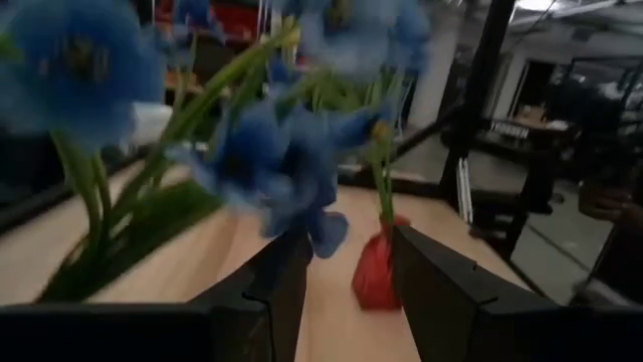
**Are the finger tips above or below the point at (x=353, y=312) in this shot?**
above

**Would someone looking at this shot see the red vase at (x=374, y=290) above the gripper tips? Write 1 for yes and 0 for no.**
0

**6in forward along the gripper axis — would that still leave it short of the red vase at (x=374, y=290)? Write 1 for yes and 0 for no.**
1

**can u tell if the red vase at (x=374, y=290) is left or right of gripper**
right

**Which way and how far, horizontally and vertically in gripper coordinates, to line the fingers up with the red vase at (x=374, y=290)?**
right by 1.9in, then down by 7.7in

